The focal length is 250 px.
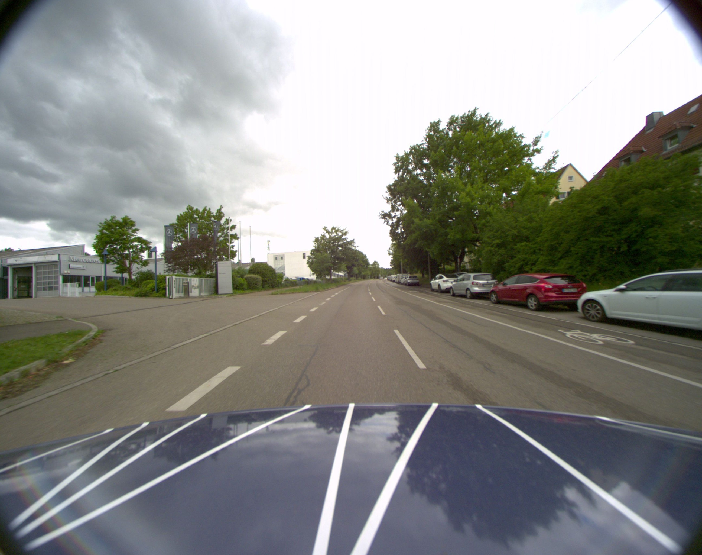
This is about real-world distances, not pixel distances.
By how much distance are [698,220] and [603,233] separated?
2.32 m

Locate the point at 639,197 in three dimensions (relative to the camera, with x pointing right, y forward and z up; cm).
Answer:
(1051, 902, 300)

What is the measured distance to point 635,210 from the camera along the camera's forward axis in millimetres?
9841

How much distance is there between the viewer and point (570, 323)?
7560mm

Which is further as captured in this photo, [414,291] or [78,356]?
[414,291]

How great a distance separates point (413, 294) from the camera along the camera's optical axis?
19.7 metres

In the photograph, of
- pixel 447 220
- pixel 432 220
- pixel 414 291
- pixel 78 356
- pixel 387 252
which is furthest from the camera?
pixel 387 252

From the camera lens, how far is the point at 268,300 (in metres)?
18.0

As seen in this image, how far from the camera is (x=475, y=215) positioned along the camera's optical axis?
71.8 feet

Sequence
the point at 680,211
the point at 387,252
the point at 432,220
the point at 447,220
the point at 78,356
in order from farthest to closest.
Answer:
the point at 387,252, the point at 447,220, the point at 432,220, the point at 680,211, the point at 78,356

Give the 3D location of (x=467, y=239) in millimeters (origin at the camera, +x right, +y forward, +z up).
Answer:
(11373, 24399, 3998)

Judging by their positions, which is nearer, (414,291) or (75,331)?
(75,331)

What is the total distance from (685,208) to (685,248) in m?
2.36

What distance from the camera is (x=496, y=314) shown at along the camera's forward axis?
965 cm

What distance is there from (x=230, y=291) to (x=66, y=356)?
723 inches

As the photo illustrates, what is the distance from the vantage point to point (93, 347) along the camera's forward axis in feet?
20.4

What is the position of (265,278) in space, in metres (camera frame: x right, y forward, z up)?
(-10.51, 29.60, 0.14)

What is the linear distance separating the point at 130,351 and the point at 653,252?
17.1 meters

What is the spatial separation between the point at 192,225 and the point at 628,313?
34.2 meters

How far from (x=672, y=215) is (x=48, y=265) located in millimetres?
56724

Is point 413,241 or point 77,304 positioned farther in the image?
point 413,241

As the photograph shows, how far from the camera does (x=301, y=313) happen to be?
39.2 ft

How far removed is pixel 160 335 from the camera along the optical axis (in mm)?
7542
